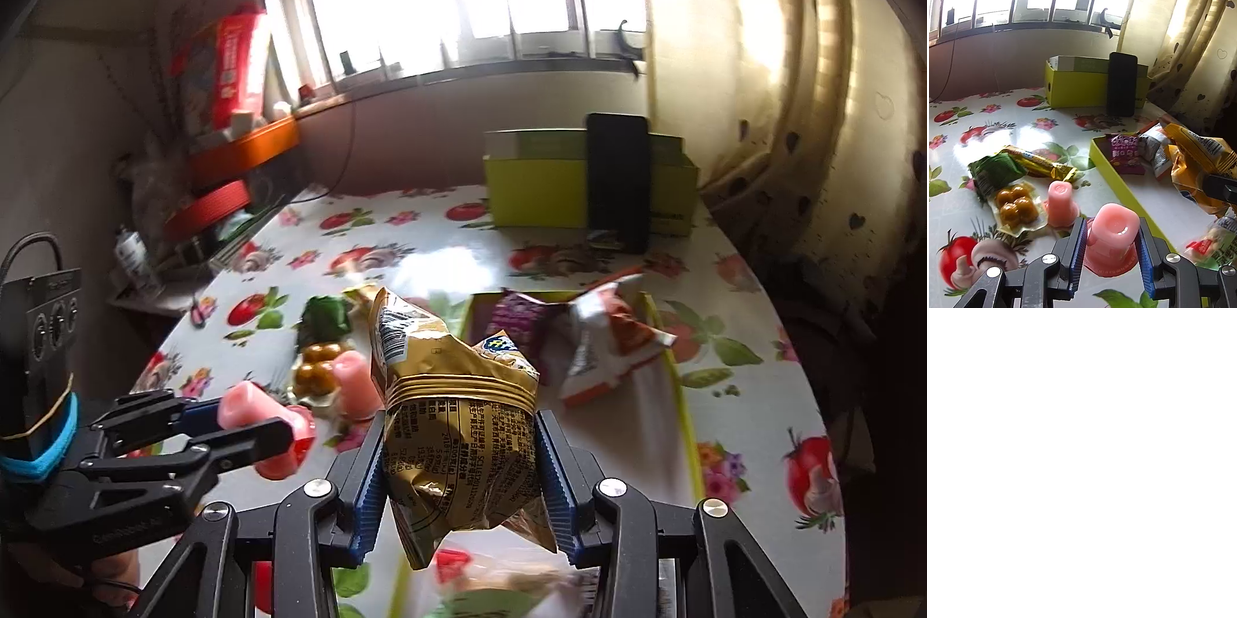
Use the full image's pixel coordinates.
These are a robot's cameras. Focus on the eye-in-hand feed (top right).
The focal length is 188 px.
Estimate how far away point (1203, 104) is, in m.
0.823
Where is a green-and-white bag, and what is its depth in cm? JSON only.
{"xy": [1223, 245], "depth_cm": 15.9}
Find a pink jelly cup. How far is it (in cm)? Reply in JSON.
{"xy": [1114, 233], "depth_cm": 9.4}
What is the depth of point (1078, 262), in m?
0.082
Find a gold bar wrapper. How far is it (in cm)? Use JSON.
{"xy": [1043, 163], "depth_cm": 24.7}
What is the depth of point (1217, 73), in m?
0.698
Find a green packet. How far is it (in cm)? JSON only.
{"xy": [997, 171], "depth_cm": 21.0}
